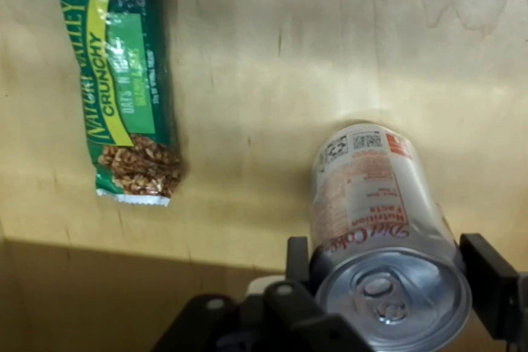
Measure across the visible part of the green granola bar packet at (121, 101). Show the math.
Real size ~ 3.8 cm
Edges: (82, 106), (171, 95)
Apparent size = sqrt((171 - 82)**2 + (106 - 95)**2) = 90 px
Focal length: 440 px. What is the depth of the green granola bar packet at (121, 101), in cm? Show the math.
Distance = focal length * real size / apparent size = 440 * 3.8 / 90 = 18.6 cm
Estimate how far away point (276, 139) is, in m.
0.227
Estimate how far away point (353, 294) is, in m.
0.150
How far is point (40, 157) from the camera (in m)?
0.237
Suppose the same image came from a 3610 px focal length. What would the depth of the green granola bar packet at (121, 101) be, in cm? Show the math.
Distance = focal length * real size / apparent size = 3610 * 3.8 / 90 = 152.4 cm
